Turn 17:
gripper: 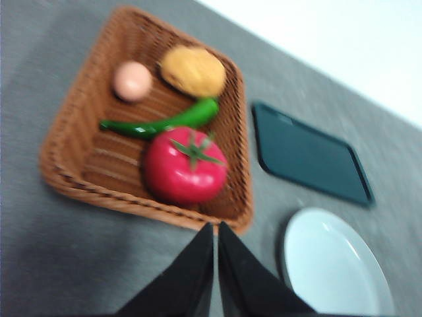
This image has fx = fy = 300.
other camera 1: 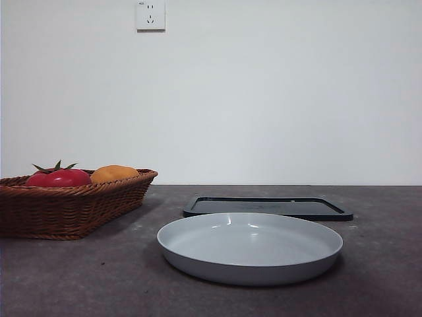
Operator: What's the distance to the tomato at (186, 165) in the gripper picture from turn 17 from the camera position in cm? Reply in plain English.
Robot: The tomato at (186, 165) in the gripper picture from turn 17 appears at a camera distance of 27.4 centimeters.
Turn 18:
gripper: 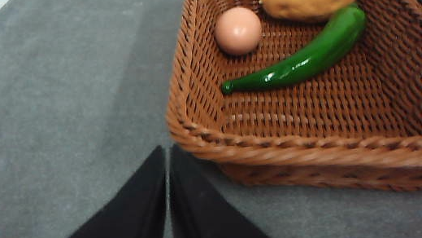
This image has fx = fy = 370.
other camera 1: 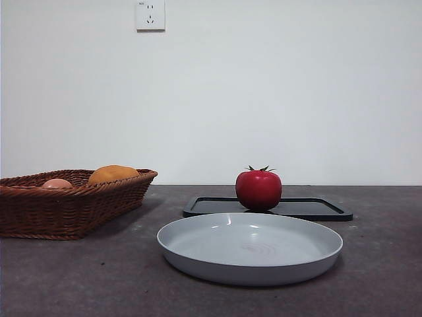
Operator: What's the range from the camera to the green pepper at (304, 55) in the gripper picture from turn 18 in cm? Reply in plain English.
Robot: In camera coordinates, the green pepper at (304, 55) in the gripper picture from turn 18 has a depth of 30.5 centimeters.
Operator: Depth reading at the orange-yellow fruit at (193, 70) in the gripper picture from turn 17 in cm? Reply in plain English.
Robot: The camera is separated from the orange-yellow fruit at (193, 70) in the gripper picture from turn 17 by 38.5 centimeters.
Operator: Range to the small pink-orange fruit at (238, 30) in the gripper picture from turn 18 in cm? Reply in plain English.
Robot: Judging by eye, the small pink-orange fruit at (238, 30) in the gripper picture from turn 18 is 33.2 centimeters from the camera.
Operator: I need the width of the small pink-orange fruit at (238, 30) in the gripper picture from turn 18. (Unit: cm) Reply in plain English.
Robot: A gripper closing on the small pink-orange fruit at (238, 30) in the gripper picture from turn 18 needs an opening of about 4.3 centimeters.
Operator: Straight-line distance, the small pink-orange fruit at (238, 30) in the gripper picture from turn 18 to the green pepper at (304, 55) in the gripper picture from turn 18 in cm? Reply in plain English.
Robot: The vector from the small pink-orange fruit at (238, 30) in the gripper picture from turn 18 to the green pepper at (304, 55) in the gripper picture from turn 18 has a length of 6.0 centimeters.
